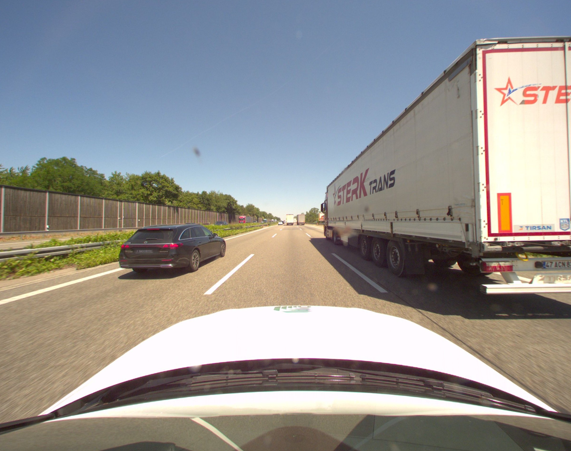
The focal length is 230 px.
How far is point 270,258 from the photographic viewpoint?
31.1 ft

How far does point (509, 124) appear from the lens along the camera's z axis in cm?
269

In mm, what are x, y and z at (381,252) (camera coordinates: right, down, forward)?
(3075, 844, 7241)

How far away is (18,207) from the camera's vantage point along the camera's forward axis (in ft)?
80.4

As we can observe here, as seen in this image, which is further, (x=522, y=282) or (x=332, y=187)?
(x=332, y=187)

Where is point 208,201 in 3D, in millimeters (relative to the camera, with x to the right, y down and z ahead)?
(-26060, -8164, 78177)

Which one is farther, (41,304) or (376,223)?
(376,223)

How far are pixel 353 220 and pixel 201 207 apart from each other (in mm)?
69750

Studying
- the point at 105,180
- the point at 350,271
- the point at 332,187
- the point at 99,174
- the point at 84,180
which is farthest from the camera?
the point at 99,174

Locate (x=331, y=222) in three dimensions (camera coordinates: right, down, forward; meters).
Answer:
(3.13, -0.19, 15.52)

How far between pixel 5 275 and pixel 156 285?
17.6 ft

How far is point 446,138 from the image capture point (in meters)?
3.76

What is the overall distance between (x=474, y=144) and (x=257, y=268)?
20.1 ft

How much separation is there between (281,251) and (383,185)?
6635mm

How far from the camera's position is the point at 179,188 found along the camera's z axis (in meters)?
54.3

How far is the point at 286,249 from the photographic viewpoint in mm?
12606

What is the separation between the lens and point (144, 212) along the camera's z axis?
144ft

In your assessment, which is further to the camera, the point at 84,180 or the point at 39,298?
the point at 84,180

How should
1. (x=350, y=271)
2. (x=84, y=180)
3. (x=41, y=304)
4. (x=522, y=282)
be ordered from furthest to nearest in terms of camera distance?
(x=84, y=180) > (x=350, y=271) > (x=522, y=282) > (x=41, y=304)

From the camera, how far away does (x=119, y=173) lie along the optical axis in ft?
142

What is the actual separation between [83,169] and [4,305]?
51.6 meters

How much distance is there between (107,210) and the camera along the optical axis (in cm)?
3621

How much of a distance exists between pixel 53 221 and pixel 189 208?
43.5 metres
